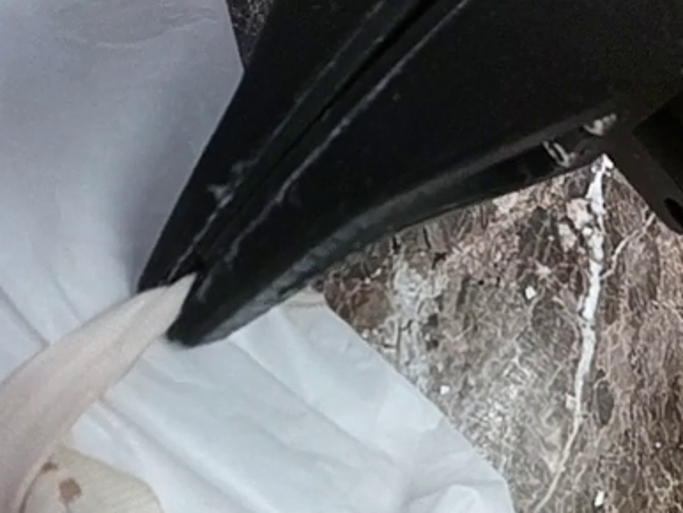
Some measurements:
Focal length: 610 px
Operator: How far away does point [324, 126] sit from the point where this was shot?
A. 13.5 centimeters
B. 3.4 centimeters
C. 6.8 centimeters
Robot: C
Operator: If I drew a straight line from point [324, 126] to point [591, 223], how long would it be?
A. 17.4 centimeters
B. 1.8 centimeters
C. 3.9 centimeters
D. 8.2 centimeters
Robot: A
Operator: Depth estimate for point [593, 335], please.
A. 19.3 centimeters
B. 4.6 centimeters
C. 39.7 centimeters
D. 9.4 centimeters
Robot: A
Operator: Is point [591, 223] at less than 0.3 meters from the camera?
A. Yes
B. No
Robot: A
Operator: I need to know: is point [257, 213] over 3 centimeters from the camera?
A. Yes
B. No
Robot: A
